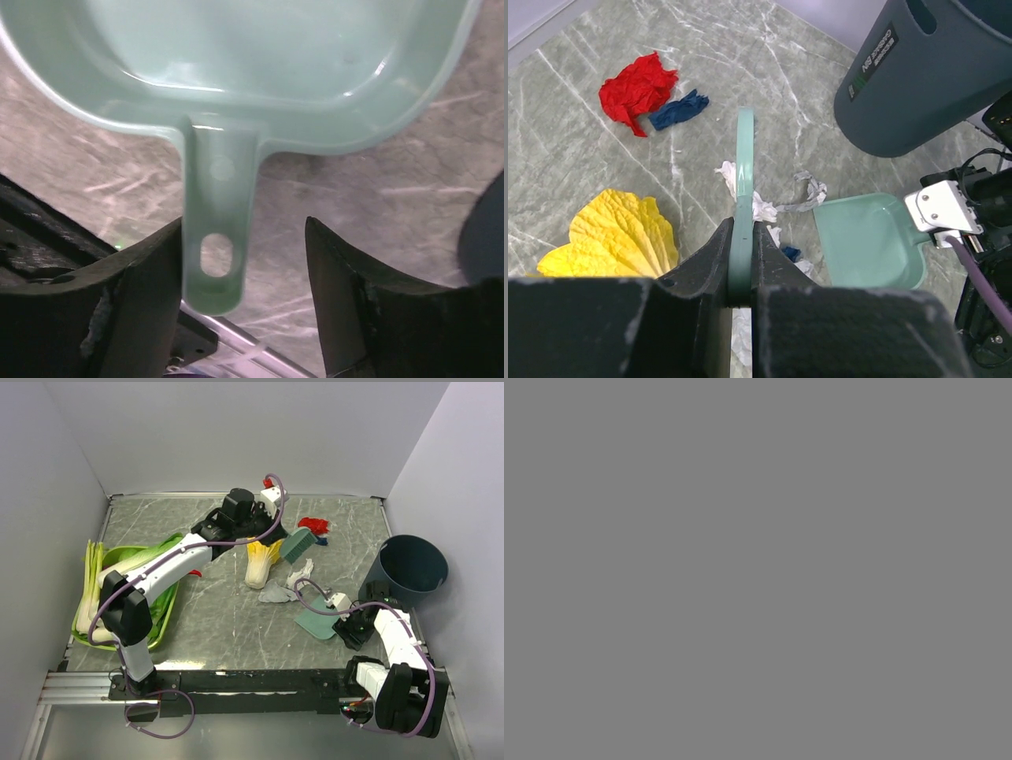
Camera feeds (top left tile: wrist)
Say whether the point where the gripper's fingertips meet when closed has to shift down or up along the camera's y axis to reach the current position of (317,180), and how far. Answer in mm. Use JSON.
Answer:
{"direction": "up", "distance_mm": 22}

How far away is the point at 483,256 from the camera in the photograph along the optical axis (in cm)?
14.9

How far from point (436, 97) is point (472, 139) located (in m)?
0.029

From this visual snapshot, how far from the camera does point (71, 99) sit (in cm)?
10.1

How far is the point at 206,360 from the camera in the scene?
0.253 meters

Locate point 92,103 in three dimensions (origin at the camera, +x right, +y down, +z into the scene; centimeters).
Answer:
(-5.6, -2.8, 10.4)

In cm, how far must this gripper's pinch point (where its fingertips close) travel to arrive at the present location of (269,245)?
3.4

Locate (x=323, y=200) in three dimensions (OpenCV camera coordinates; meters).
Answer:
(0.033, 0.007, 0.158)

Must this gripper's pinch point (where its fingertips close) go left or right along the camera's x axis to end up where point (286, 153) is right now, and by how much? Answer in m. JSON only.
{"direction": "right", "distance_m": 0.019}

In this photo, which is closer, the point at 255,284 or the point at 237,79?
the point at 237,79

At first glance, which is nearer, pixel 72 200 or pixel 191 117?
pixel 191 117

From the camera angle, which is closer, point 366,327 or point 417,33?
point 366,327

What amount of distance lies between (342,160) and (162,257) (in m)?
0.089

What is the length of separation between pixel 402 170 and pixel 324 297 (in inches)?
2.92

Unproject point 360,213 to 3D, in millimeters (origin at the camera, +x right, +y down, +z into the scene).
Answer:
(54, 14, 162)

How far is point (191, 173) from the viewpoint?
0.355 feet

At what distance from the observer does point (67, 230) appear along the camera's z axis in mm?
172

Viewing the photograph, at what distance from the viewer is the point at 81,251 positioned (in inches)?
7.18

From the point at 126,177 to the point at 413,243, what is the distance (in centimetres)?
15.9

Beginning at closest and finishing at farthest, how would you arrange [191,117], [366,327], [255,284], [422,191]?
[366,327] → [191,117] → [422,191] → [255,284]

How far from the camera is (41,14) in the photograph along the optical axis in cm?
10.3

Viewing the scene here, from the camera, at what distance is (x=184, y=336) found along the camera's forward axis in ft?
0.715

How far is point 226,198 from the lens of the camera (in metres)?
0.114

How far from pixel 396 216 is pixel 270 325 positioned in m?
0.123

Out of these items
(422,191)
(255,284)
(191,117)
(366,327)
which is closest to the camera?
(366,327)

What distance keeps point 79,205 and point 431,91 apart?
0.172m

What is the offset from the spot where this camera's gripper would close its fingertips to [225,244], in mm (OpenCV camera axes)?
(-13, 14, 28)
